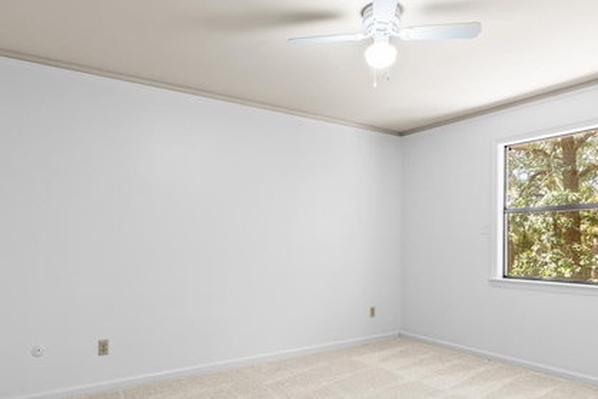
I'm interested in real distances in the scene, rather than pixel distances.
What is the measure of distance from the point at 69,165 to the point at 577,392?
407cm

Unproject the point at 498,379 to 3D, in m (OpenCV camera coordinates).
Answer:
(1.62, 1.46, 3.38)

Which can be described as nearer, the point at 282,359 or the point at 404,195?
the point at 282,359

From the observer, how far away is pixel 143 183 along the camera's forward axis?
3.46 metres

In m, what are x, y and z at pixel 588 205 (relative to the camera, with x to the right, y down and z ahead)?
(2.33, 0.05, 3.46)

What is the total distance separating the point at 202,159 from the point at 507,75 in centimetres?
247

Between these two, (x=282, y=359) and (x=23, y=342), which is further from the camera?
(x=282, y=359)

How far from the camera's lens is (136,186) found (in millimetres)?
3426

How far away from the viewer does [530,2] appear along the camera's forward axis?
2.29 m

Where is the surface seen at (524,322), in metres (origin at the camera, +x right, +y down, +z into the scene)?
(1.99, 1.09, 3.72)

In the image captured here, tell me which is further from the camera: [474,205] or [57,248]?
[474,205]

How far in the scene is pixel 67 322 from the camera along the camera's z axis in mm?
3082

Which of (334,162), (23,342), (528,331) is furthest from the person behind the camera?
(334,162)

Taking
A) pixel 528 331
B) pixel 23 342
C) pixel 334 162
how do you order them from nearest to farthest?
1. pixel 23 342
2. pixel 528 331
3. pixel 334 162

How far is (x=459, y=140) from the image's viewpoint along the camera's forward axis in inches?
175

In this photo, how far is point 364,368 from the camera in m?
3.71

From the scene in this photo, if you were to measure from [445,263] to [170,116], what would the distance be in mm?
3007

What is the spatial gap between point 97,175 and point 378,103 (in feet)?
7.95

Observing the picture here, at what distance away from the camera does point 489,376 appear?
136 inches

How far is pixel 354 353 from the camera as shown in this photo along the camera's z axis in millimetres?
4170

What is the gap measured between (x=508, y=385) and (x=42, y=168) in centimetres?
379

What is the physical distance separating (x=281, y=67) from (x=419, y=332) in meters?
3.15

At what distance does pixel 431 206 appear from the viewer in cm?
466
